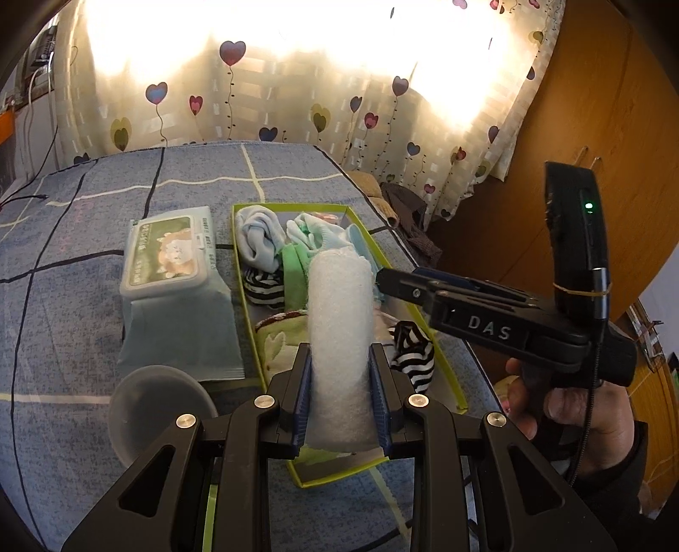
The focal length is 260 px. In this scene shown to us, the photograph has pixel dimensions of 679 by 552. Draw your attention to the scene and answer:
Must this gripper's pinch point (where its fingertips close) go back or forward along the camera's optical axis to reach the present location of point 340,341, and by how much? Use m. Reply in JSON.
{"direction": "back", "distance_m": 0.020}

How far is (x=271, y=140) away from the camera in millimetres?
538

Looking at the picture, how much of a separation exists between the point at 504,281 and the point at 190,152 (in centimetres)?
100.5

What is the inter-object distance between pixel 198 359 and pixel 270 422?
0.102 m

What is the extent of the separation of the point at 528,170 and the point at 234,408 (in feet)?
3.270

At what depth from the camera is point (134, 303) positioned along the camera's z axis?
4.86 inches

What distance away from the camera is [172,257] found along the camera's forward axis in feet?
0.507

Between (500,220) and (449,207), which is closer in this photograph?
(500,220)

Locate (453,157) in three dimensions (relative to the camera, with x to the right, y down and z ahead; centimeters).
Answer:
(38.7, -42.5, 73.4)

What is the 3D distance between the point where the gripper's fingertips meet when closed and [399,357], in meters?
0.090

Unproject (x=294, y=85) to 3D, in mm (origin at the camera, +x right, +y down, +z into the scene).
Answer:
(-97, -449, 458)

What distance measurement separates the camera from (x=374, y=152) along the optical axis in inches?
28.61

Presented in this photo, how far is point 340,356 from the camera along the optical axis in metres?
0.107

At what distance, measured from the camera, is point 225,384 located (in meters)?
0.177

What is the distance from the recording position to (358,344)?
113 millimetres

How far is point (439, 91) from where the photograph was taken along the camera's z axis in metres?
0.581

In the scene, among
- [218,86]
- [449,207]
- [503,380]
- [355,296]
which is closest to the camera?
[355,296]

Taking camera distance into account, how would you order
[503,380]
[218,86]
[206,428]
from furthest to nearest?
[503,380]
[218,86]
[206,428]

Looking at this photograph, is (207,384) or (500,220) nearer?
(207,384)

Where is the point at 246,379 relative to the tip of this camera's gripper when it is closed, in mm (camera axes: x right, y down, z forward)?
(-71, 39, 54)

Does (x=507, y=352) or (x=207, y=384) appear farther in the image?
(x=207, y=384)

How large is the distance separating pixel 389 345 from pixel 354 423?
0.398 feet

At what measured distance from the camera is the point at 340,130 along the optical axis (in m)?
0.581

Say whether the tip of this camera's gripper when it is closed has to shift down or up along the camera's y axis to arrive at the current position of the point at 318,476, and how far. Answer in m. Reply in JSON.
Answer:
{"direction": "down", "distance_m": 0.091}

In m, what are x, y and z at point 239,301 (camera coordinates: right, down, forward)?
(-0.089, 0.015, 0.226)

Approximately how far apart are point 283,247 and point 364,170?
0.661 meters

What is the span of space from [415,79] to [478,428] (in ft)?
2.772
